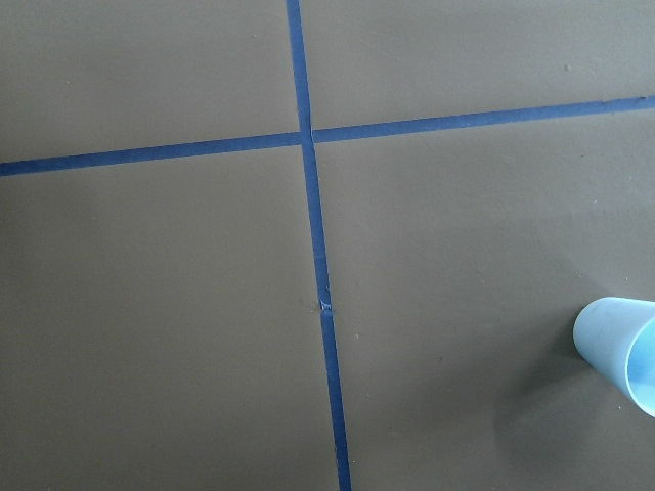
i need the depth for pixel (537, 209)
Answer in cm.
37.3 cm
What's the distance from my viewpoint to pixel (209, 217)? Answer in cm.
36.6 cm
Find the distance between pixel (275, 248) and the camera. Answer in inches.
14.5 in
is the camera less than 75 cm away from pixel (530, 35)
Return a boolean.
true
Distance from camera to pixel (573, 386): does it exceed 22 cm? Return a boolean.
true
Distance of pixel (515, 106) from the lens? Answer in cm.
36.7 cm
